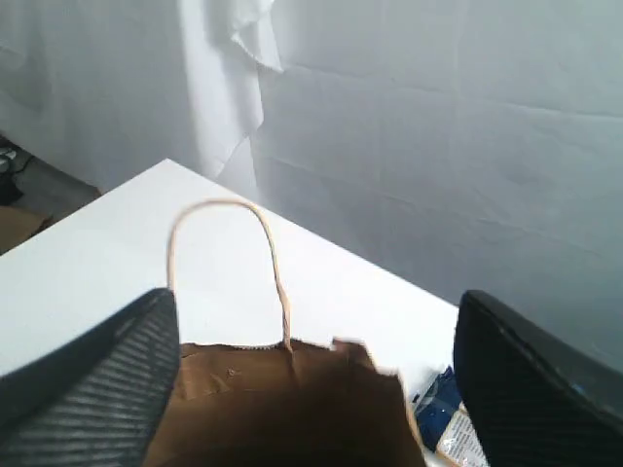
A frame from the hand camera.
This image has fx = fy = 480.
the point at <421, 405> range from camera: 529 millimetres
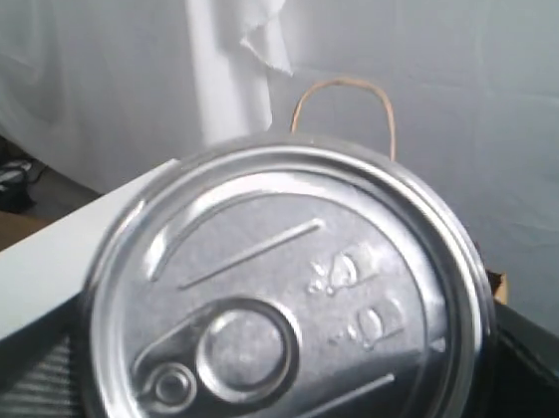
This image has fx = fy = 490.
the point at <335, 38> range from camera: 901 millimetres
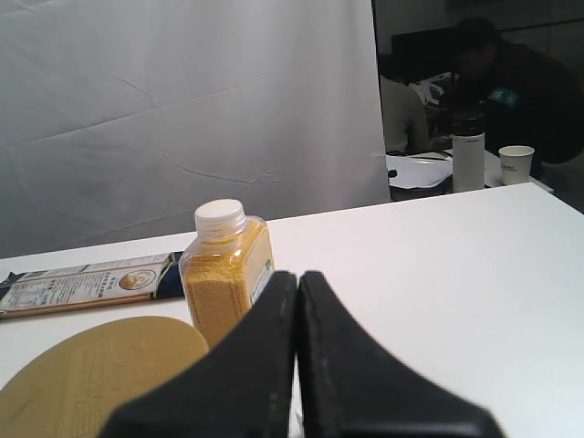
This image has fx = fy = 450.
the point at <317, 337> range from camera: 82 millimetres
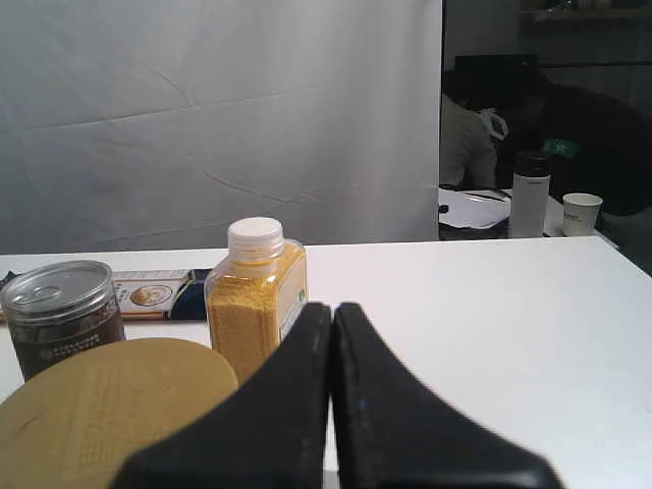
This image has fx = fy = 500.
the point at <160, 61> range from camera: 973 millimetres
